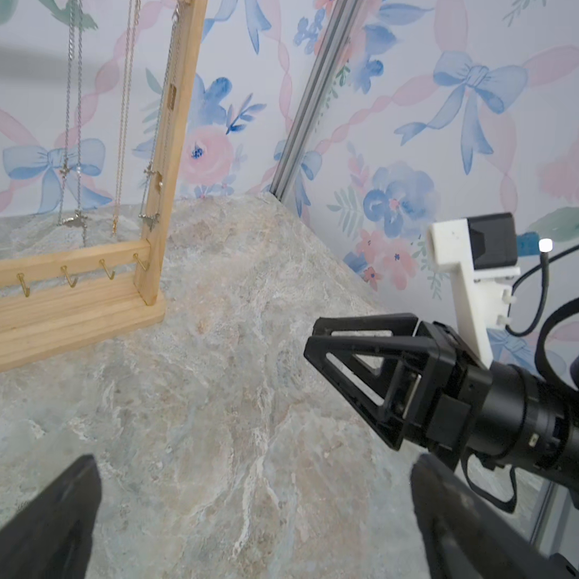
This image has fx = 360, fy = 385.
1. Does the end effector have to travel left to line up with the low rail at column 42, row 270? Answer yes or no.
yes
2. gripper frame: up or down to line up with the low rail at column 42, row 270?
down
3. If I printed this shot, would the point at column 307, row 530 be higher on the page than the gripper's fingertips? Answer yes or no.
no
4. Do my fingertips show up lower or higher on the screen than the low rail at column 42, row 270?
lower
